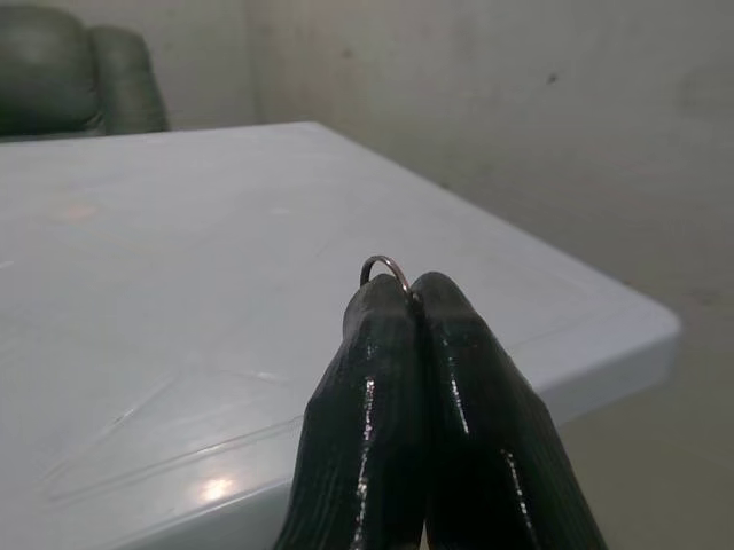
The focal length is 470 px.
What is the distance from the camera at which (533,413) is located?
65 mm

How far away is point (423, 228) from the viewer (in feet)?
1.392

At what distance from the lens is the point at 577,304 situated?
0.310 metres

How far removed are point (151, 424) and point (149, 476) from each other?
0.030 m

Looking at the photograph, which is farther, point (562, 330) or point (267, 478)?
point (562, 330)

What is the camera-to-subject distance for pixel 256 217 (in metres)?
0.451

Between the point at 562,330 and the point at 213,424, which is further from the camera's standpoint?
the point at 562,330

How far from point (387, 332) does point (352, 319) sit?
12 mm

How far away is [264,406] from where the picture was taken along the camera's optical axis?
22.8cm

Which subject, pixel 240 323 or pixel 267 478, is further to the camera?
pixel 240 323

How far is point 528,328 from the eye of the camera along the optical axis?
11.27 inches

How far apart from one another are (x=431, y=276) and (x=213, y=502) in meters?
0.145

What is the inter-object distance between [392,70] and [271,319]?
0.675m

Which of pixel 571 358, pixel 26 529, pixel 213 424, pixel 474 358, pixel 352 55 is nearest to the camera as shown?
pixel 474 358

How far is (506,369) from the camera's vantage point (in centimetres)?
6.8

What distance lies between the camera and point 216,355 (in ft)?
0.863

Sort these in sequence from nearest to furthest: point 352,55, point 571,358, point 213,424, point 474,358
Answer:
point 474,358 → point 213,424 → point 571,358 → point 352,55

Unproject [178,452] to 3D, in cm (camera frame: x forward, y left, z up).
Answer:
(20.5, 8.4, -7.9)

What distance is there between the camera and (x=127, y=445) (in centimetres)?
20.9

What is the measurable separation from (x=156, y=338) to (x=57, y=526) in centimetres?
11.7

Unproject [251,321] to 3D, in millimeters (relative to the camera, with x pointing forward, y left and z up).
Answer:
(292, 73, -30)

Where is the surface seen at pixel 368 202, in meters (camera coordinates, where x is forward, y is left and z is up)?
(0.486, 0.000, 0.073)

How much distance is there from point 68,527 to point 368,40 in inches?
34.44
